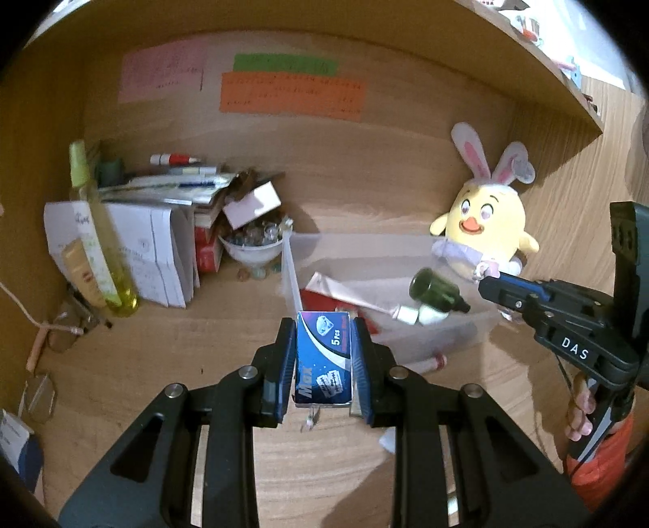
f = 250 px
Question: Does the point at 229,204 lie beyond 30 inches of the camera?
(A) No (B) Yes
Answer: (A)

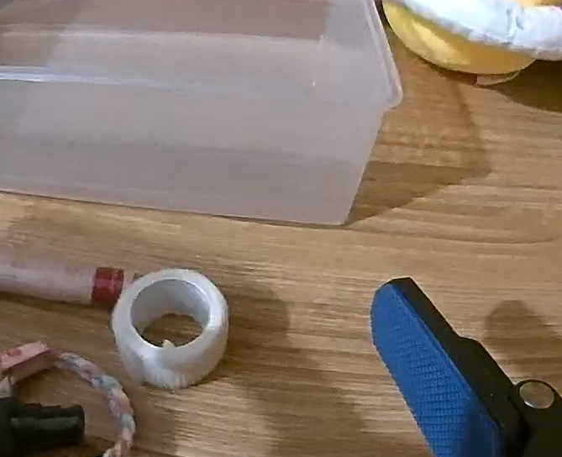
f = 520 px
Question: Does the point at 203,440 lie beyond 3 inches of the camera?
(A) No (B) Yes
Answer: (B)

